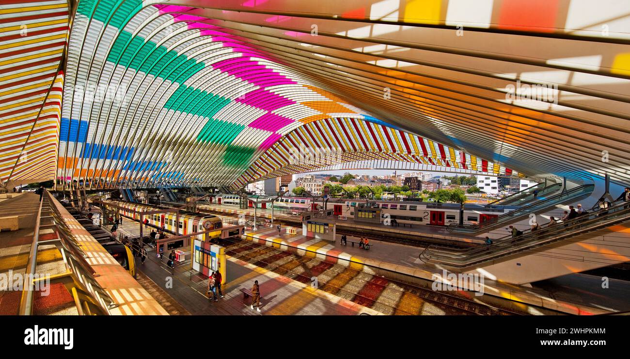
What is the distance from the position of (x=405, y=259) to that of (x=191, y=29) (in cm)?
2332

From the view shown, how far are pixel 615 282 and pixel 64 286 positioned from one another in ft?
70.6

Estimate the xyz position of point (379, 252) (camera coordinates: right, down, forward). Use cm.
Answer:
(464, 523, 1722)

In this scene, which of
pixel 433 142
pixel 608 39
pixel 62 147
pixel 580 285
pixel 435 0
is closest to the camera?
pixel 608 39

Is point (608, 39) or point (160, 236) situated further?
point (160, 236)

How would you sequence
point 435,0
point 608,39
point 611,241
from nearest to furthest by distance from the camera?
point 608,39, point 435,0, point 611,241

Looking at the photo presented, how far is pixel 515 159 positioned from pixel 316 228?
18.4m

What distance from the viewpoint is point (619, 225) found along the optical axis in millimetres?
9445

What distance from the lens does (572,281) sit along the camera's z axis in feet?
41.4

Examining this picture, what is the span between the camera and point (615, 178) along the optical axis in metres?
14.5

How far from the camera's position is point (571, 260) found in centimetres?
1023

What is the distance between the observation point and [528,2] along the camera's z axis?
3.91 m

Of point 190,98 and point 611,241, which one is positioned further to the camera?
point 190,98

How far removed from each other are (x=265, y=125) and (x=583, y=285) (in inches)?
1713

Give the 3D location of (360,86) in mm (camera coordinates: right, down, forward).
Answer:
(2297, -4704, 12086)

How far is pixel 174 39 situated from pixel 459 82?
22918 mm

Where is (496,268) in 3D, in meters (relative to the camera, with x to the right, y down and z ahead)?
(9.21, 4.52, 12.13)

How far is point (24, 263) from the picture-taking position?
3.23 m

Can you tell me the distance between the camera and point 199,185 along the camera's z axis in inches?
1973

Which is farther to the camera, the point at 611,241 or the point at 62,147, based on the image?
the point at 62,147

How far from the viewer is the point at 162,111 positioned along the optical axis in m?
29.0

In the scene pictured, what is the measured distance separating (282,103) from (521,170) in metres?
33.1

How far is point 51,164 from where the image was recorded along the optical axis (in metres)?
31.4
